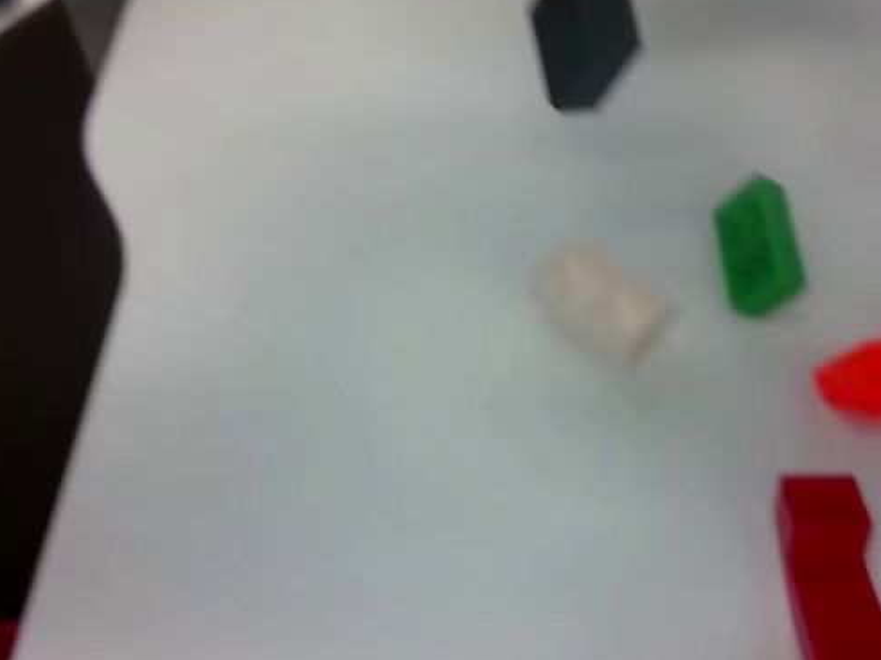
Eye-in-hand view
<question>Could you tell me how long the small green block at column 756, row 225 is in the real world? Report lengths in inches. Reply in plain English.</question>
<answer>In the real world, the longest dimension of the small green block at column 756, row 225 is about 1.3 in.</answer>
